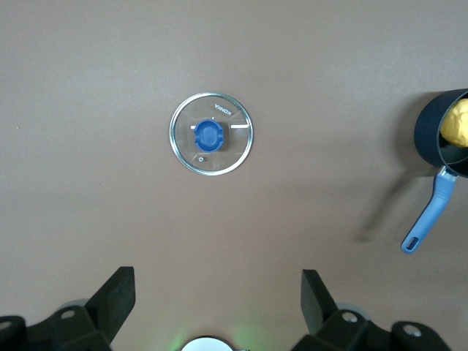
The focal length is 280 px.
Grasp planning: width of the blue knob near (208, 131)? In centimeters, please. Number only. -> 5.2
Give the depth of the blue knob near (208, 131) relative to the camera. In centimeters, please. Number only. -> 53.8
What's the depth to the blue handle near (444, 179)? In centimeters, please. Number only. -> 52.8
